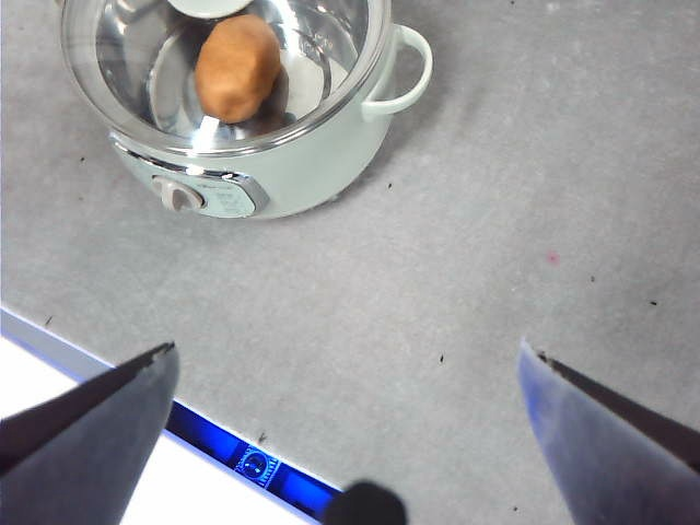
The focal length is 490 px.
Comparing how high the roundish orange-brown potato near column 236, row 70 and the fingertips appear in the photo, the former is higher.
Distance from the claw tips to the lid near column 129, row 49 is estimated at 394 millimeters.
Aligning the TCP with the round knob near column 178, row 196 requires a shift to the left.
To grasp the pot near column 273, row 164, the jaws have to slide left.
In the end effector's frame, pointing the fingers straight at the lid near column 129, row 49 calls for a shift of 190 millimeters to the left and 87 millimeters up.
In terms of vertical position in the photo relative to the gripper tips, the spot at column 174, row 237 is further up.
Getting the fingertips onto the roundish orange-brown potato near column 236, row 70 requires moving 93 millimeters to the left, 71 millimeters up and 292 millimeters forward.
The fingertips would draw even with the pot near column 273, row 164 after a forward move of 237 millimeters.
